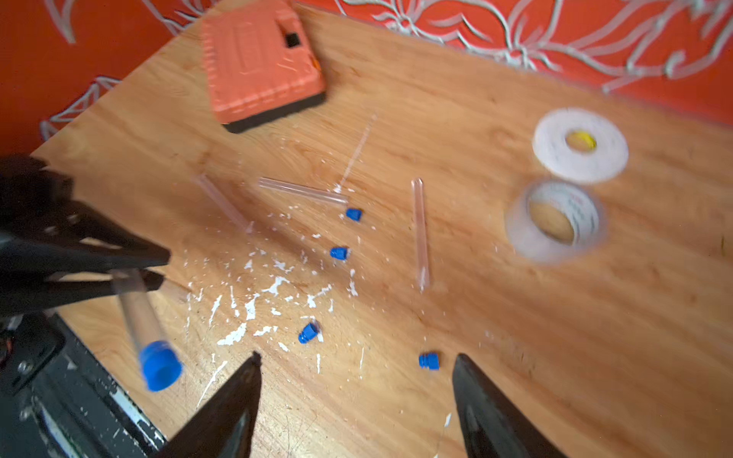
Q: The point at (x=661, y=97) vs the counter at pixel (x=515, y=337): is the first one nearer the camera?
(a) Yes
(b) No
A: (b)
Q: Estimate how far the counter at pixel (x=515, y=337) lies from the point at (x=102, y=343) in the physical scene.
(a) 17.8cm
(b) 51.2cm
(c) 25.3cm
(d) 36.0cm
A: (b)
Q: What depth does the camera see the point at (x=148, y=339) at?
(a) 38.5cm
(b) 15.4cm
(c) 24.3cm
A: (b)
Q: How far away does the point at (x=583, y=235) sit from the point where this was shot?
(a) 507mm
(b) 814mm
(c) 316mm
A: (c)
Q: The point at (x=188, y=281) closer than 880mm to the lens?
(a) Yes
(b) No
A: (a)
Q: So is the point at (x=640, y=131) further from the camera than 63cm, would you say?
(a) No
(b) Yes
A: (a)
